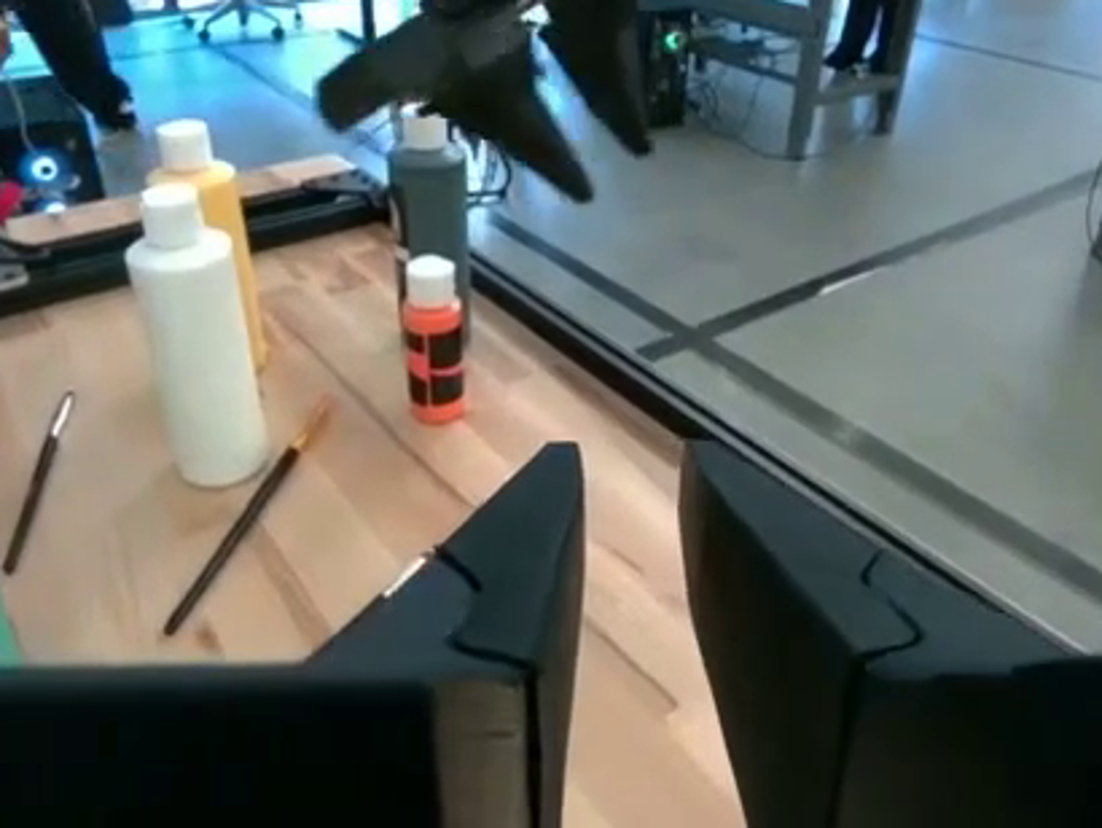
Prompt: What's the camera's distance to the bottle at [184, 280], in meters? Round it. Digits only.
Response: 0.41

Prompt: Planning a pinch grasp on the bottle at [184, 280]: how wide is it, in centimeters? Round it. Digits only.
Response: 4

